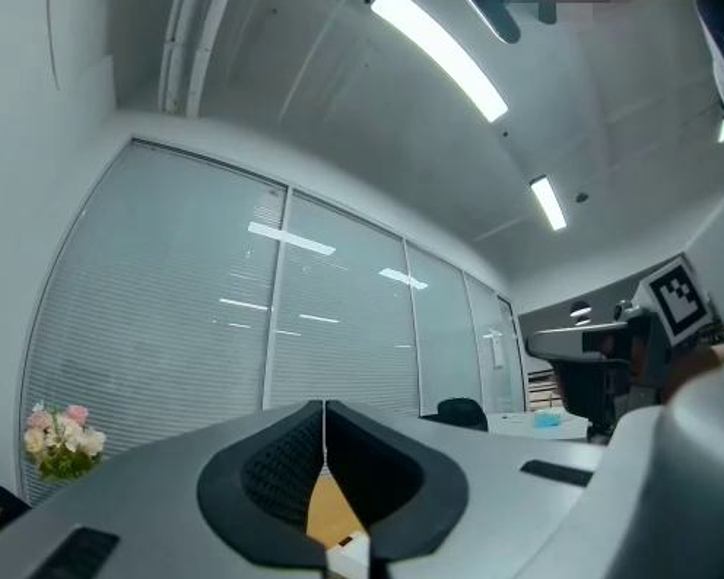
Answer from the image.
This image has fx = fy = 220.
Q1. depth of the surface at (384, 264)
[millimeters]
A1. 1689 mm.

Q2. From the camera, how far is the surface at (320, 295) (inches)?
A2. 48.5 in.

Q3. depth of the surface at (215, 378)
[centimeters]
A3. 75.8 cm.

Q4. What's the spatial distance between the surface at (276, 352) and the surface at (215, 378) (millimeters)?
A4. 306 mm.

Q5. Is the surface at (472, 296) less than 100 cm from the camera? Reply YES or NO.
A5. NO.

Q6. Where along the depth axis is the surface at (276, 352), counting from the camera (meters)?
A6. 0.968 m.

